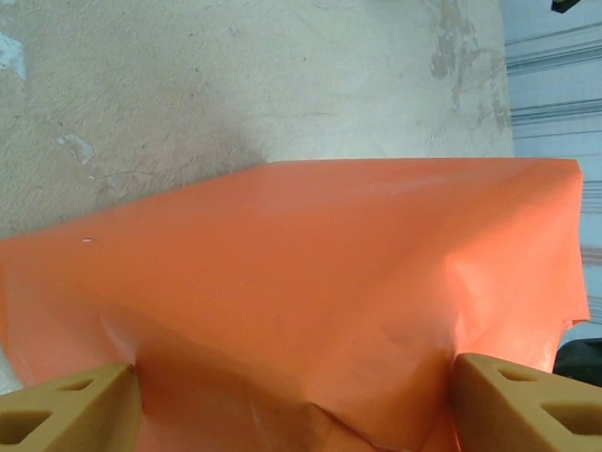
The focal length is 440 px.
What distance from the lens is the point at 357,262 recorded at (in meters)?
0.09

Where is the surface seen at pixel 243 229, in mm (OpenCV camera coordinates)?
(-16, 1, 122)

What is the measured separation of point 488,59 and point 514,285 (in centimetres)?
48.6

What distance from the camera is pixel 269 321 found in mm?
76

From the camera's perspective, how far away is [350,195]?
5.57 inches

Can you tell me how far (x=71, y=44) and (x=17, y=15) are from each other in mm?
20

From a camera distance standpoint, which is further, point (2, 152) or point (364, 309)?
point (2, 152)

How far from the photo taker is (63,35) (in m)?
0.17

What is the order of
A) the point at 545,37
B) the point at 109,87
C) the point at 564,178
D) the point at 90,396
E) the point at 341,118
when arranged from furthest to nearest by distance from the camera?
1. the point at 545,37
2. the point at 341,118
3. the point at 109,87
4. the point at 564,178
5. the point at 90,396

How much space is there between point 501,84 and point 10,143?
557 mm

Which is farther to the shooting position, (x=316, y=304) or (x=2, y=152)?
(x=2, y=152)

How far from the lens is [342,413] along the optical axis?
0.07 metres

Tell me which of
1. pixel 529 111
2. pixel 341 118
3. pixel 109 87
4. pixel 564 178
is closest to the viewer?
pixel 564 178

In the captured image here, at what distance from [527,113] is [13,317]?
686mm

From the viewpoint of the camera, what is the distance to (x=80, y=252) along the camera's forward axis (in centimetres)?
12.3

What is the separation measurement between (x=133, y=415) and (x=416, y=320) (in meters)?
0.06

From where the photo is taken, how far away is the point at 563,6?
13.31 inches

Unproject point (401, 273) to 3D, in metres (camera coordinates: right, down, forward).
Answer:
(0.020, 0.009, 0.086)

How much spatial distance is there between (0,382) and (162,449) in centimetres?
10.7

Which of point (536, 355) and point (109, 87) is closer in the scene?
point (536, 355)

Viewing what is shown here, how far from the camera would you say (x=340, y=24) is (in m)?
0.30

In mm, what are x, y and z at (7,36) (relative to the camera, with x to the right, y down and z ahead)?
(-108, -70, 154)

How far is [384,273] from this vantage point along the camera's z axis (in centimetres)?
8.6
